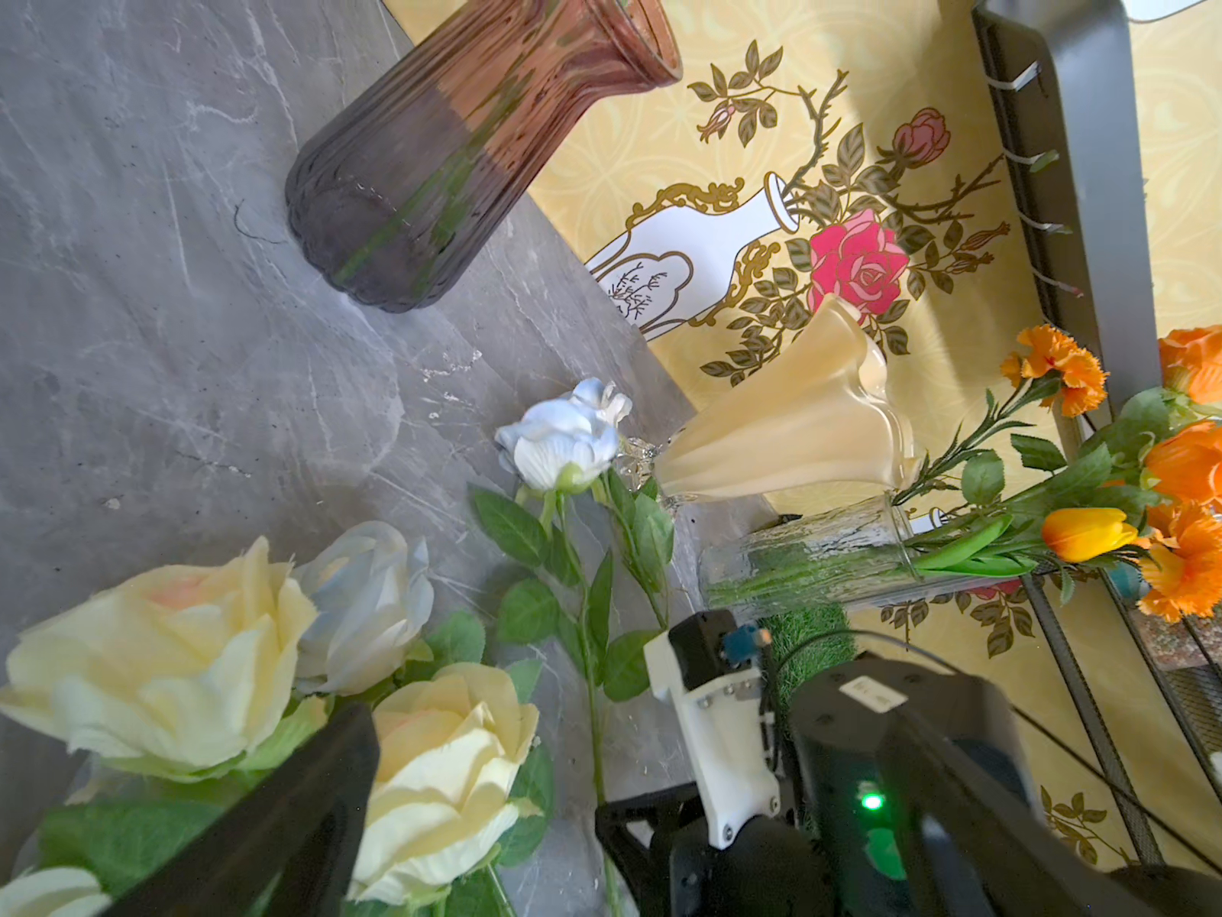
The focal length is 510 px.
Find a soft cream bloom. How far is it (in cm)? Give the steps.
Position in the image: (154, 676)
Endpoints: (120, 585), (196, 768)
Size in the image = √((196 − 120)² + (768 − 585)²) = 198 px
Real size ≈ 5.1 cm
Depth = focal length × real size / size in the image = 510 × 5.1 / 198 = 13.1 cm
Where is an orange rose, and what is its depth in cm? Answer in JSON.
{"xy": [1213, 361], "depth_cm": 40.8}
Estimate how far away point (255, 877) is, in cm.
7.0
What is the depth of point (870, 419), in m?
0.334
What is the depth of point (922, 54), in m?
0.431
